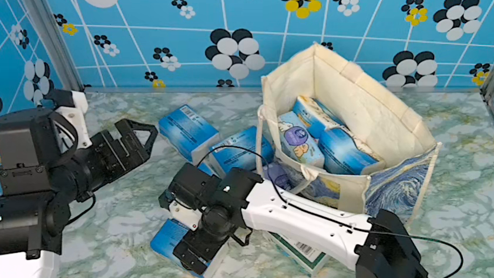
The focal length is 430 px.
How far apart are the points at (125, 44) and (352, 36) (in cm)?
60.2
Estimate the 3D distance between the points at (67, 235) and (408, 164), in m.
0.735
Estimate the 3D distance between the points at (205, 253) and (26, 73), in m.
0.628
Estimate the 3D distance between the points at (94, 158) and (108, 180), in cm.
3.7
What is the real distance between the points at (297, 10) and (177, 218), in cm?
59.9
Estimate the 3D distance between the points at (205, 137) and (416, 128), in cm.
48.2
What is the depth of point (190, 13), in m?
1.091
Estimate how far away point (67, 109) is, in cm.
58.9
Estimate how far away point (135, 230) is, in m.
0.962
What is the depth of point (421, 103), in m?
1.202
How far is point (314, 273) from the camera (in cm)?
87.4
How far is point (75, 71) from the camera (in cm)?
121.3
